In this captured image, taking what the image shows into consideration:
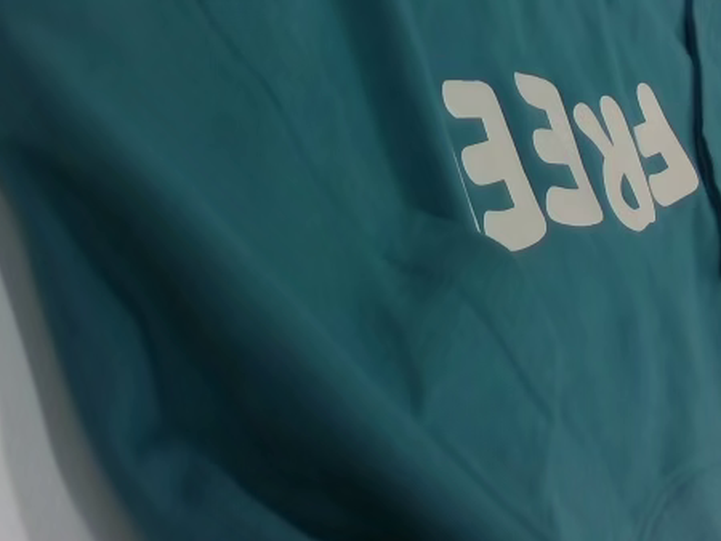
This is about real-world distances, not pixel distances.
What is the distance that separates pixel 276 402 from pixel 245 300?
2.0 centimetres

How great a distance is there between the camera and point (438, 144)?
25.2 centimetres

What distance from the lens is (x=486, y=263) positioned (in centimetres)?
24.4

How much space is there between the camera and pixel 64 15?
176mm

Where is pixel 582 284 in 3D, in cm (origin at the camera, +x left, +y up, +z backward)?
(-6.8, -0.4, -30.5)

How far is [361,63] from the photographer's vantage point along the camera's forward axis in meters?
0.25

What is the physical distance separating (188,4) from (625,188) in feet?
0.65

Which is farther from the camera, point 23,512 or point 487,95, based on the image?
point 487,95

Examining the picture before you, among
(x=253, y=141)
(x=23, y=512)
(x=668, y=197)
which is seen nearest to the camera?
(x=23, y=512)

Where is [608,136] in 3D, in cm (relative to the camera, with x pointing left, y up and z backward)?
(-8.8, 4.8, -35.4)

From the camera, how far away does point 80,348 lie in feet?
0.56

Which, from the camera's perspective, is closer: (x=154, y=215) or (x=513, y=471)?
(x=154, y=215)

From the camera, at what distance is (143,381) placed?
0.17 metres

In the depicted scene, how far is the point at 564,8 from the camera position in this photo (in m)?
0.36

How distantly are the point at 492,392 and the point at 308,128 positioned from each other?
0.08 metres

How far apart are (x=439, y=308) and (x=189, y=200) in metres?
0.08

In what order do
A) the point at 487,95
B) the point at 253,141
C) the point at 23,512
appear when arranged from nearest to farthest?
the point at 23,512, the point at 253,141, the point at 487,95

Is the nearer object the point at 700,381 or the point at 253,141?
the point at 253,141

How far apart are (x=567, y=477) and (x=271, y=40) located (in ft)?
0.45

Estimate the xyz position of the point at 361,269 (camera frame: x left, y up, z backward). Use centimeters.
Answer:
(0.0, 0.0, -22.2)

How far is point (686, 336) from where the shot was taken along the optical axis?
1.142 ft

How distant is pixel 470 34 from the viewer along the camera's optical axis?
0.30 meters

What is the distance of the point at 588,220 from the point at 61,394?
7.90 inches
